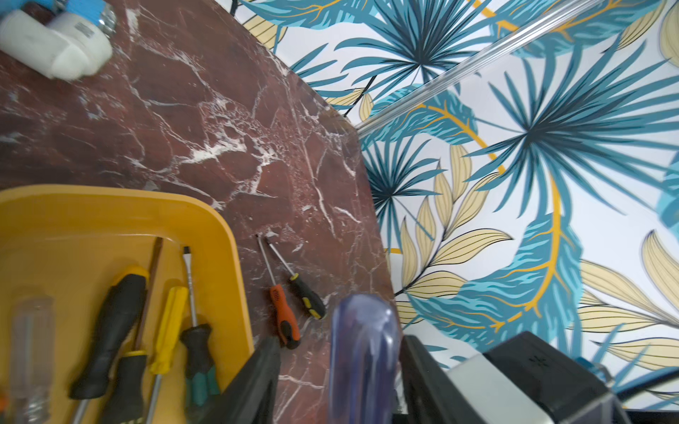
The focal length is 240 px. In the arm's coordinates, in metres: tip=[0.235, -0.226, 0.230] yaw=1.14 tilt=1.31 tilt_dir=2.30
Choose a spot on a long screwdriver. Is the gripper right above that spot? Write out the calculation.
Long screwdriver: at (123, 408)
Spot straight below the gripper: (124, 367)
Gap right in the picture: about 0.008 m
Gap up in the picture: about -0.023 m
Picture right, in the arm's axes = (cos(yaw), sin(yaw)) = (cos(1.14), sin(1.14)) = (0.418, 0.909)
Picture up, in the arm's axes = (-sin(yaw), cos(yaw)) = (-0.909, 0.418)
Move = gap right * picture right + gap up * picture up = 0.008 * (0.418, 0.909) + (-0.023) * (-0.909, 0.418) = (0.024, -0.002) m
New position = tip + move = (0.235, -0.226) + (0.024, -0.002) = (0.259, -0.228) m
Distance to move = sqrt(0.024^2 + (-0.002)^2) = 0.024 m
Lined up (within 0.02 m)? 0.024 >= 0.02, so no
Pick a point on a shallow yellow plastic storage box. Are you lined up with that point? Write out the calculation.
Shallow yellow plastic storage box: at (74, 231)
Spot straight below the gripper: (124, 367)
Gap right in the picture: about -0.068 m
Gap up in the picture: about 0.084 m
Picture right, in the arm's axes = (cos(yaw), sin(yaw)) = (cos(1.14), sin(1.14)) = (0.418, 0.909)
Picture up, in the arm's axes = (-sin(yaw), cos(yaw)) = (-0.909, 0.418)
Move = gap right * picture right + gap up * picture up = -0.068 * (0.418, 0.909) + 0.084 * (-0.909, 0.418) = (-0.105, -0.027) m
New position = tip + move = (0.235, -0.226) + (-0.105, -0.027) = (0.130, -0.253) m
Distance to move = sqrt((-0.105)^2 + (-0.027)^2) = 0.108 m
Lined up (within 0.02 m)? 0.108 >= 0.02, so no
